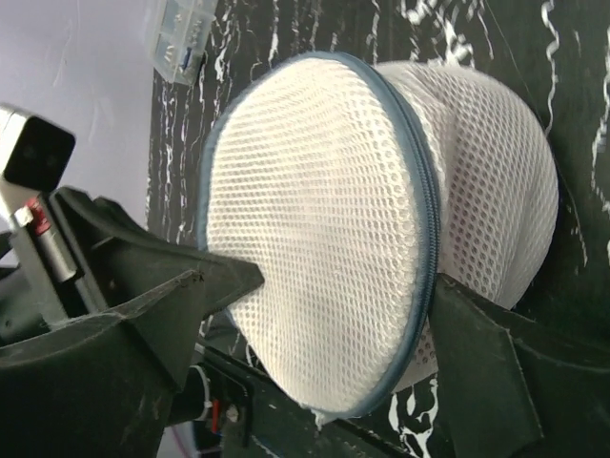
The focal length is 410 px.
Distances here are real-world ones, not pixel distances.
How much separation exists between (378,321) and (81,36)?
0.759 meters

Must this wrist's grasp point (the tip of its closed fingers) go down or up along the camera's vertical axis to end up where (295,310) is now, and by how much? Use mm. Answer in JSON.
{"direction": "down", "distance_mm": 21}

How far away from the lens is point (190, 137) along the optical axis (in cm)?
60.5

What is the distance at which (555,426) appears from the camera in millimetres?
63

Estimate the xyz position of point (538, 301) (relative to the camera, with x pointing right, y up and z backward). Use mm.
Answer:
(130, -40, -219)

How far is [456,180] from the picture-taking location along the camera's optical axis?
0.510 feet

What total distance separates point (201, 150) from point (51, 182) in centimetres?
31.1

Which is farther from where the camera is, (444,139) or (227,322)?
(227,322)

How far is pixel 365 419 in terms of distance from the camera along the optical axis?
1.048 ft

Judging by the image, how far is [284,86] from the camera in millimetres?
190

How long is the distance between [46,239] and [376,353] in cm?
18.2

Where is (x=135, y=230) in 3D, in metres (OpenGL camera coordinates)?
(-0.104, -0.001, -0.263)

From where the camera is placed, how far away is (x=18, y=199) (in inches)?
9.93

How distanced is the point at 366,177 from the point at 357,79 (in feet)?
0.117

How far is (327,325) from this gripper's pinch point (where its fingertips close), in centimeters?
4.3

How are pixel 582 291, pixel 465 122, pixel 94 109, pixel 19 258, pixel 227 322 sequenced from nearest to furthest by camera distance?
pixel 465 122, pixel 582 291, pixel 19 258, pixel 227 322, pixel 94 109

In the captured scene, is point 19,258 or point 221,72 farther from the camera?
point 221,72

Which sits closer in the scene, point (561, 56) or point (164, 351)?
point (164, 351)

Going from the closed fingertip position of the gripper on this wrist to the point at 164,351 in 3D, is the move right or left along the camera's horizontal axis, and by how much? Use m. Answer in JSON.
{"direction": "left", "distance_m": 0.042}

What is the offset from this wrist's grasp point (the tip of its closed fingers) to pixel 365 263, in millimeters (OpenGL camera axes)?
(21, 6, -11)

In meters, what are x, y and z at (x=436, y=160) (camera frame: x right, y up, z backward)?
(0.045, 0.023, -0.140)

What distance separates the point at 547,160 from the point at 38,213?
10.24 inches

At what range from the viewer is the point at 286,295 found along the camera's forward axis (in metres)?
0.214

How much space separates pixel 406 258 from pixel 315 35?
0.312 metres

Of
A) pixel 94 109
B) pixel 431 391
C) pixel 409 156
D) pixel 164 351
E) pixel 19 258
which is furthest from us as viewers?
pixel 94 109

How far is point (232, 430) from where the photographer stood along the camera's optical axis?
47.5 cm

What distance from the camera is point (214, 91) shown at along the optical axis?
548mm
